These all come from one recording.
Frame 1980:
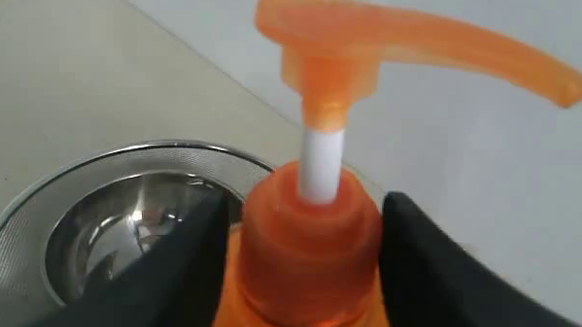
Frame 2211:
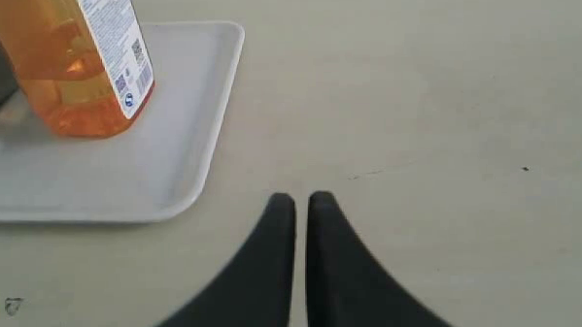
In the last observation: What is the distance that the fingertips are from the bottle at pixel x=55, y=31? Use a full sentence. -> The gap from the gripper tips to the bottle at pixel x=55, y=31 is around 282 millimeters.
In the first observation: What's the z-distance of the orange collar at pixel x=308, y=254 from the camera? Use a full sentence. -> From where the picture was taken, the orange collar at pixel x=308, y=254 is about 100 millimeters away.
